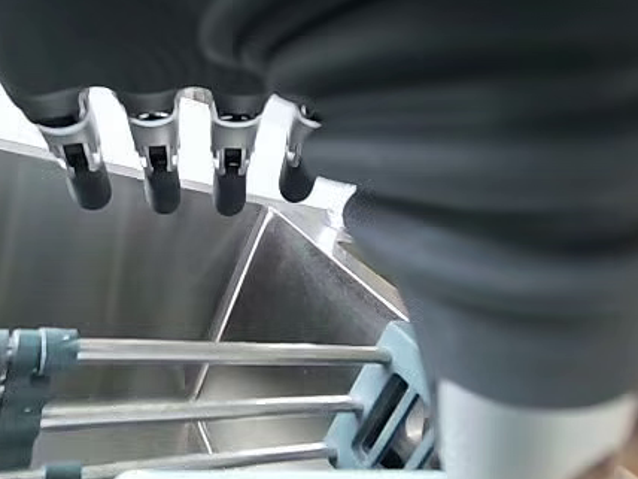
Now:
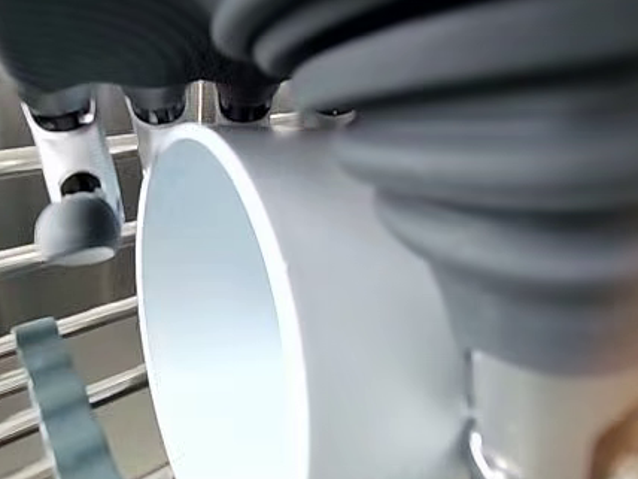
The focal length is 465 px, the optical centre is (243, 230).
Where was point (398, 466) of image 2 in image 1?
out of view
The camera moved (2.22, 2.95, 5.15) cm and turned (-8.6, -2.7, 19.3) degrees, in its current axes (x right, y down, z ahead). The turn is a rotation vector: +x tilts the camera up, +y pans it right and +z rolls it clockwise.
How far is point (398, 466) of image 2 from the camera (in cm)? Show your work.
Same point in image 1: out of view, so can't triangulate
Estimated depth ≈ 8.0 cm
